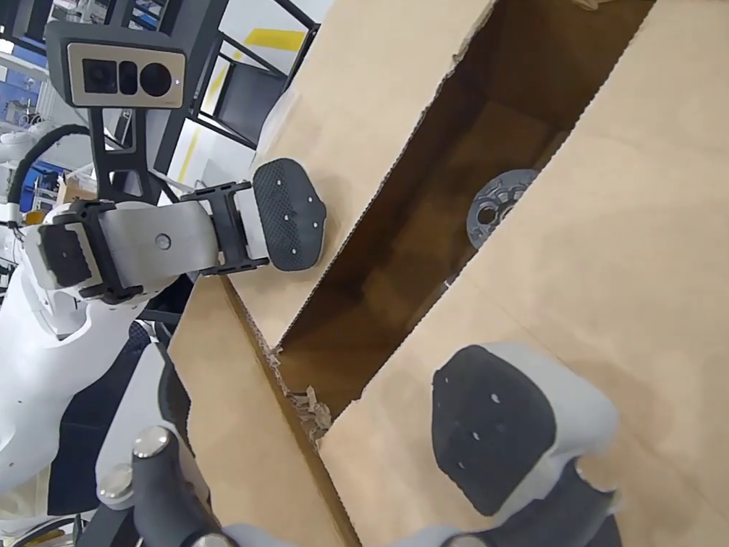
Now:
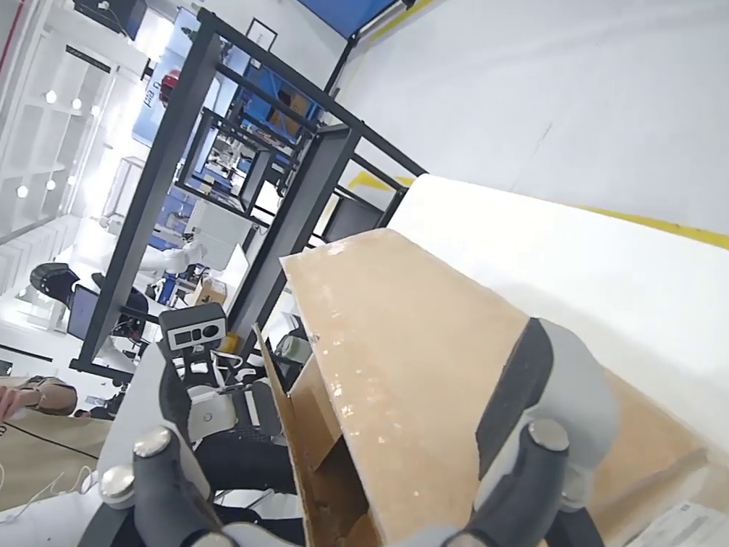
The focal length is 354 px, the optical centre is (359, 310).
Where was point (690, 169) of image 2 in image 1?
hidden
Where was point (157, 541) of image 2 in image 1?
on the gripper
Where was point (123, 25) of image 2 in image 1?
out of view
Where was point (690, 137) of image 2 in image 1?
out of view
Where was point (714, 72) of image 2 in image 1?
out of view
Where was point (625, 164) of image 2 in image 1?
hidden
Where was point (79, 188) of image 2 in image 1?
out of view
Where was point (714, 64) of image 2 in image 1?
out of view
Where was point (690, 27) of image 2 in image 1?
out of view
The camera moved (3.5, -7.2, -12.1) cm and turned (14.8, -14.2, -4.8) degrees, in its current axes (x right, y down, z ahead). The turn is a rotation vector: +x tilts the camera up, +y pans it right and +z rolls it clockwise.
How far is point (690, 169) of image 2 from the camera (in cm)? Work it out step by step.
Match in image 1: hidden, so can't triangulate
Depth ≈ 82.1 cm
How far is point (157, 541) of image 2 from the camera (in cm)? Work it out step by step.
Match in image 1: it moves with the camera, so can't triangulate
Depth ≈ 6.3 cm
